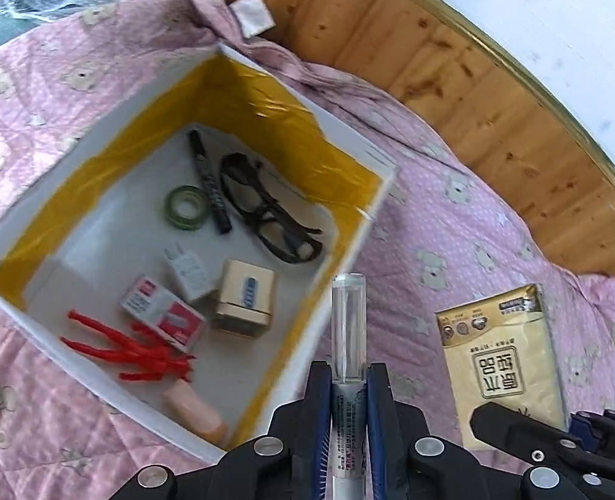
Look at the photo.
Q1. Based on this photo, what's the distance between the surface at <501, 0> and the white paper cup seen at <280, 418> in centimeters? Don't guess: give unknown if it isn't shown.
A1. unknown

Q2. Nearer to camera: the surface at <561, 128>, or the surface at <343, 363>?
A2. the surface at <343, 363>

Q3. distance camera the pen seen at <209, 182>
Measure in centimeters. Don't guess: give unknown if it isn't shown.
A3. 38.7 centimetres

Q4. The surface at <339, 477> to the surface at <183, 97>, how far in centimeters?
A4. 36.2 centimetres

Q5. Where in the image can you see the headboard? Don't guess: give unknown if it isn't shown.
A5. <470, 63>

